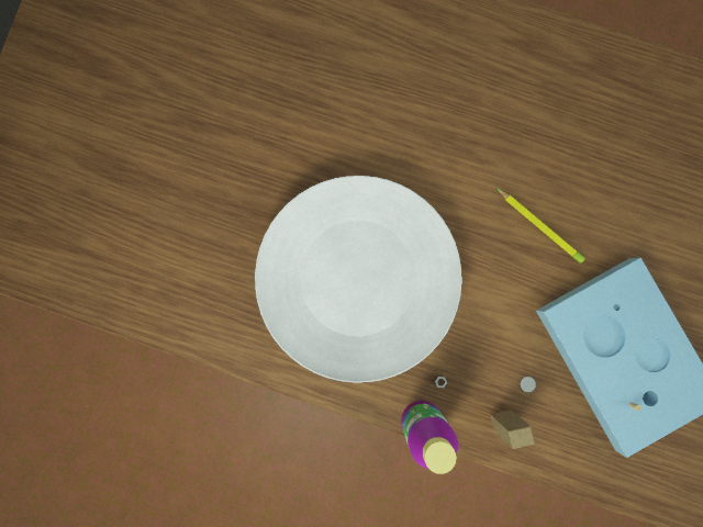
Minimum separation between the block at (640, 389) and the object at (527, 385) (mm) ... 44
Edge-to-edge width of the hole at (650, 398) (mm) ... 18
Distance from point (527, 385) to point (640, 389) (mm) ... 125
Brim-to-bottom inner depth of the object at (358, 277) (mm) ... 28
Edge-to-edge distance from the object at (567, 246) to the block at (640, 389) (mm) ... 25
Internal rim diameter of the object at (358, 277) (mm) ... 237
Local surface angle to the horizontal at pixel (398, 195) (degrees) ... 34
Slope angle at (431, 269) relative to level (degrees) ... 27
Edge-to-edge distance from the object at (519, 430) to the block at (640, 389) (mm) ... 87
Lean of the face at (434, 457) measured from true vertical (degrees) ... 90
